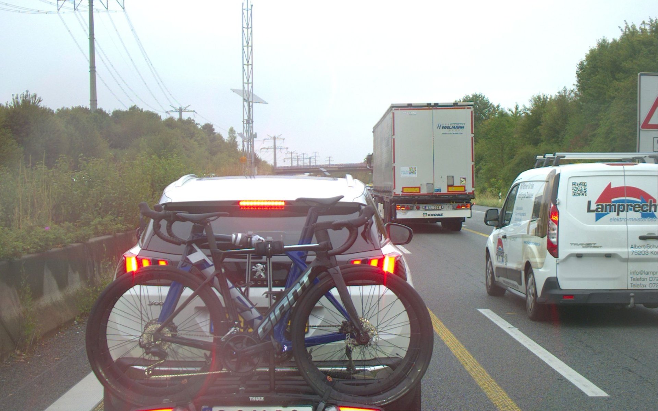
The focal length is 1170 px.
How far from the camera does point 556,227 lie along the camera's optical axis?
12.4m

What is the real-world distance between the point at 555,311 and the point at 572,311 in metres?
0.17

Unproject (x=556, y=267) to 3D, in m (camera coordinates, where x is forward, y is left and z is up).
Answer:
(12.33, -2.42, -0.69)

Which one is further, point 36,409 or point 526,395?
point 526,395

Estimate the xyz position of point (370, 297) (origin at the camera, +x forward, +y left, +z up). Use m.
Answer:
(6.23, -0.23, -0.51)

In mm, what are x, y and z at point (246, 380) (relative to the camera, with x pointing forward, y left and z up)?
(5516, 376, -835)

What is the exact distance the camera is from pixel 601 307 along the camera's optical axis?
39.2ft

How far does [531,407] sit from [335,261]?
3063 mm

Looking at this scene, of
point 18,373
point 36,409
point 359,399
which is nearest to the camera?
point 359,399

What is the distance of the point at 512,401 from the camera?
27.5 feet

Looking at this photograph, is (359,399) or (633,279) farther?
(633,279)

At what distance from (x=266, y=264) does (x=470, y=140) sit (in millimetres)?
30992

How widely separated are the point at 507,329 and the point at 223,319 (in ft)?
23.7

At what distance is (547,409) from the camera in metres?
8.03

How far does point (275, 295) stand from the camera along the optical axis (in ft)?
18.6

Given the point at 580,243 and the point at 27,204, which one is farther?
the point at 27,204

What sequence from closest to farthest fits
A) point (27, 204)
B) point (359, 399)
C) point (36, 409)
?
1. point (359, 399)
2. point (36, 409)
3. point (27, 204)

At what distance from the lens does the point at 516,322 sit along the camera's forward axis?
43.4 feet

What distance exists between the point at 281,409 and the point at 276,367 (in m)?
0.27

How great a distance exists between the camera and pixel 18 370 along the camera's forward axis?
31.8 feet

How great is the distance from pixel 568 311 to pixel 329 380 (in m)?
6.73

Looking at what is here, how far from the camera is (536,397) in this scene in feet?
27.9

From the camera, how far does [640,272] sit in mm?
12028
